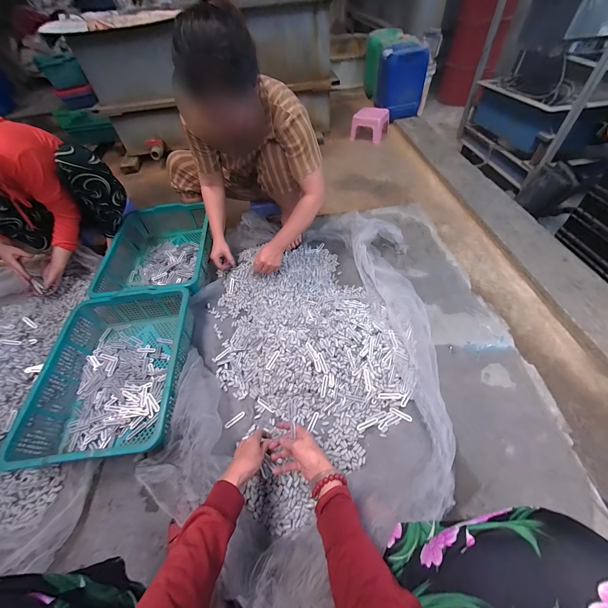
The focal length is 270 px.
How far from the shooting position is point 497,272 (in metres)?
1.180

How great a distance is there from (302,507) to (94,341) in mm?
857

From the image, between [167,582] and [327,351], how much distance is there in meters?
0.519

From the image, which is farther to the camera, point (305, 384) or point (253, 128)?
point (253, 128)

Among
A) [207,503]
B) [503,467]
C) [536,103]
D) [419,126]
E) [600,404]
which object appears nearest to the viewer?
[207,503]

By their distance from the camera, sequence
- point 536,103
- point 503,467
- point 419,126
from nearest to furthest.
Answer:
point 503,467 < point 536,103 < point 419,126

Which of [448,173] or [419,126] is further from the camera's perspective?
[419,126]

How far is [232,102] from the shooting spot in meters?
0.733

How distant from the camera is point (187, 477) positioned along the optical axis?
1.931 ft

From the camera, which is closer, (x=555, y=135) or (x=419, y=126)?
(x=555, y=135)

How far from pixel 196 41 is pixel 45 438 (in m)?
1.046

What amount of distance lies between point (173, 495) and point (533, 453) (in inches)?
33.46

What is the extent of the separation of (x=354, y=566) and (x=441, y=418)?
14.46 inches

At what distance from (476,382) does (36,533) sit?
110.6cm

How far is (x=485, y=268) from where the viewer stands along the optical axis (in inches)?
47.52

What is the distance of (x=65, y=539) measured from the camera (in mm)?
593

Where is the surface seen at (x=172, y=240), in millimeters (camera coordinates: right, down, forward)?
(-616, -299, 1261)

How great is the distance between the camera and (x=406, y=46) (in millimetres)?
2003

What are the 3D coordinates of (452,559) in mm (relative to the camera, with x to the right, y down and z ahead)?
(181, 312, 328)

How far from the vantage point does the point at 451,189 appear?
5.152ft

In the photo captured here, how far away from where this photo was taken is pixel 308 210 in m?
0.909

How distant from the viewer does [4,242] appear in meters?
1.020

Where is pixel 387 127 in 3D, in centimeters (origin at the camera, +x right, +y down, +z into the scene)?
(68.2, -144.7, 220.0)
